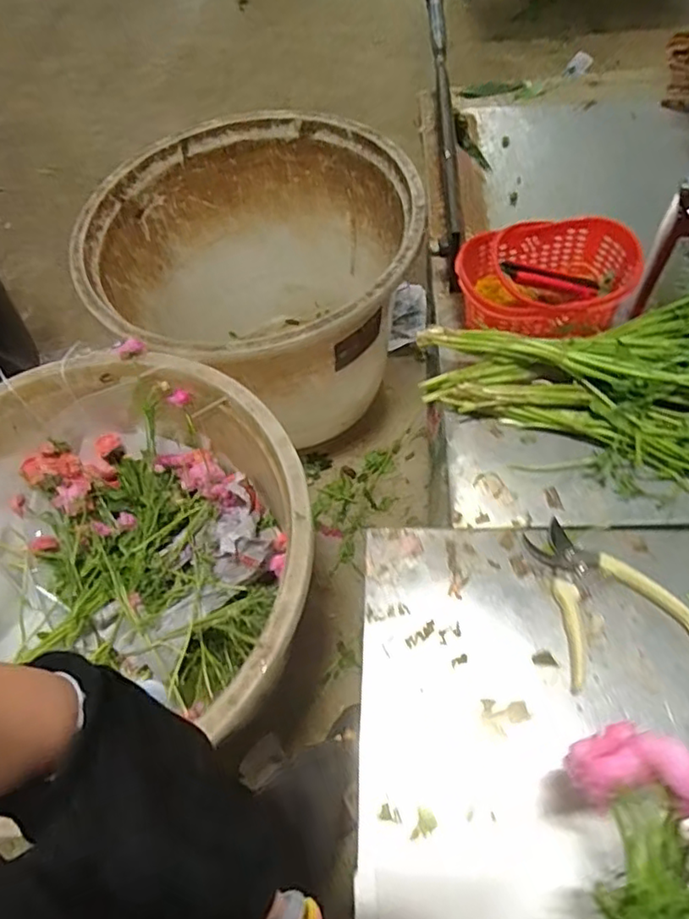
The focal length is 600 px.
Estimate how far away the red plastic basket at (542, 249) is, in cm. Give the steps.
Edges: (458, 284), (643, 269)
Actual span ≈ 22.0 cm
Apparent span = √((643 - 458)² + (284 - 269)²) = 186 px
Depth = focal length × actual span / apparent span = 600 × 22.0 / 186 = 71.0 cm
